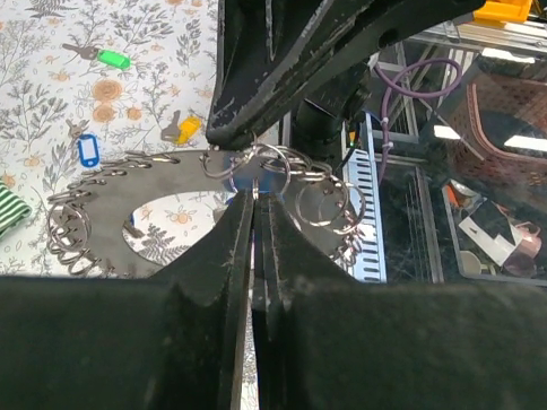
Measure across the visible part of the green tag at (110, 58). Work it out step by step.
Physical size: about 4.9 cm
Edge pixels: (97, 54), (129, 64)
Size in pixels = sqrt((129 - 97)^2 + (64 - 54)^2) = 34 px
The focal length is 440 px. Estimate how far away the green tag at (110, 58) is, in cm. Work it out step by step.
Distance = focal length * physical size / size in pixels = 440 * 4.9 / 34 = 63.4 cm
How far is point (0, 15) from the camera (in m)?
0.657
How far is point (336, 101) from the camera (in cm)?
49.7
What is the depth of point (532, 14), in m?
0.866
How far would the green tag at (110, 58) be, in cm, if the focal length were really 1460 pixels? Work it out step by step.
Distance = focal length * physical size / size in pixels = 1460 * 4.9 / 34 = 210.4 cm
